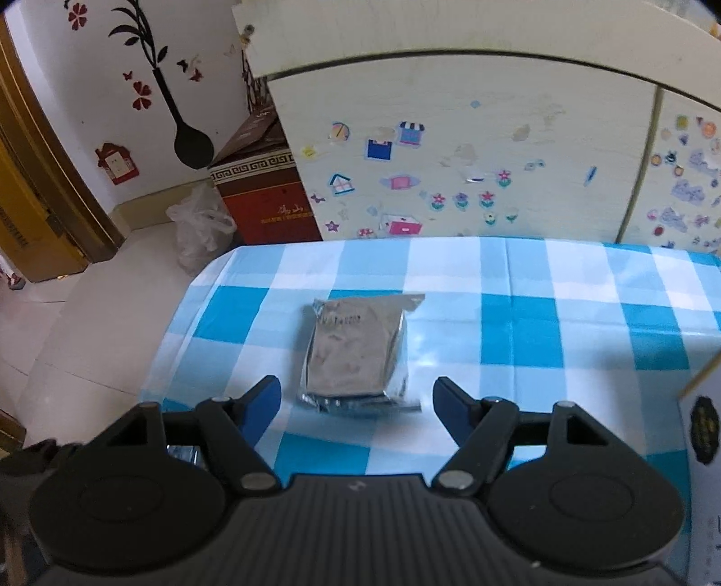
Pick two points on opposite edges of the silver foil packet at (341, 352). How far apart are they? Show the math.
Real size ≈ 5.7 cm
Edge pixels: (306, 351), (407, 354)
Apparent size = √((407 − 306)² + (354 − 351)²) = 101 px
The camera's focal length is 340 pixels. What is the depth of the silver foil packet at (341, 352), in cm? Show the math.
Depth = focal length × real size / apparent size = 340 × 5.7 / 101 = 19.2 cm
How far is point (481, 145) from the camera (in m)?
0.19
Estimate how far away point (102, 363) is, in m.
0.65
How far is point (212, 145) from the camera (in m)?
0.74
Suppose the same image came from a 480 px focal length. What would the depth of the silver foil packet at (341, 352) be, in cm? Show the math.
Depth = focal length × real size / apparent size = 480 × 5.7 / 101 = 27.1 cm
